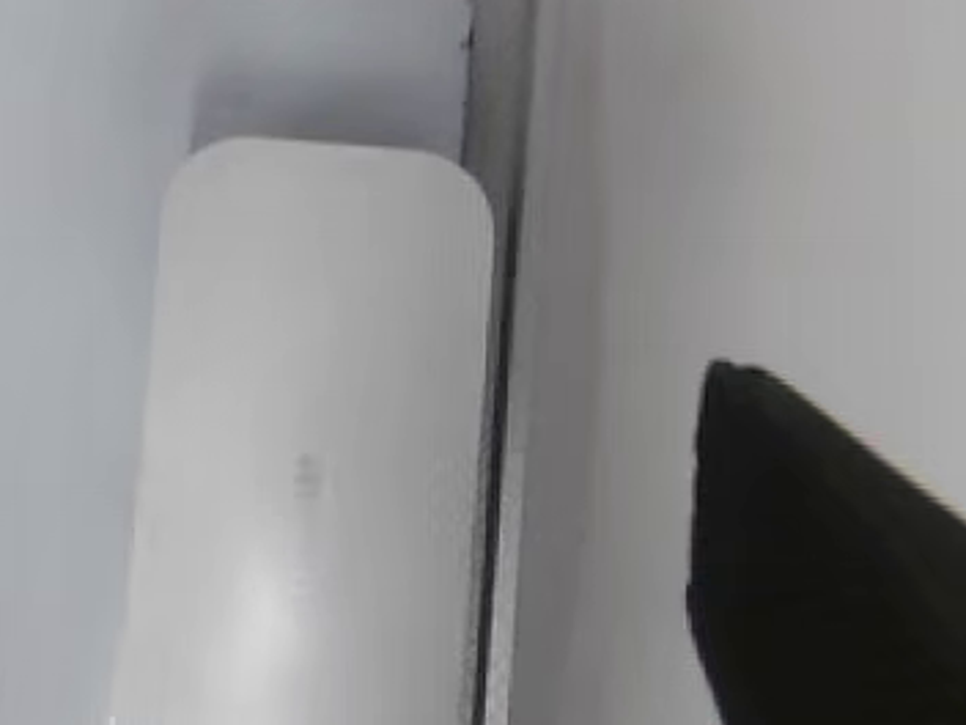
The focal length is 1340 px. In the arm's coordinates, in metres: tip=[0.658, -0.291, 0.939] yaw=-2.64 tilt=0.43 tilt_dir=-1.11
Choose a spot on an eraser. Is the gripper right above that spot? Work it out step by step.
Eraser: at (330, 388)
Spot straight below the gripper: (303, 316)
Error right in the picture ≈ 0.006 m
Error up in the picture ≈ -0.015 m
Picture right, in the arm's axes = (cos(yaw), sin(yaw)) = (cos(-2.64), sin(-2.64)) = (-0.877, -0.481)
Picture up, in the arm's axes = (-sin(yaw), cos(yaw)) = (0.481, -0.877)
Move = error right * picture right + error up * picture up = 0.006 * (-0.877, -0.481) + (-0.015) * (0.481, -0.877) = (-0.012, 0.010) m
Target = tip + move = (0.658, -0.291) + (-0.012, 0.010) = (0.646, -0.281) m
Distance to move = sqrt((-0.012)^2 + 0.010^2) = 0.016 m
Lined up (within 0.02 m)? 0.016 < 0.02, so yes
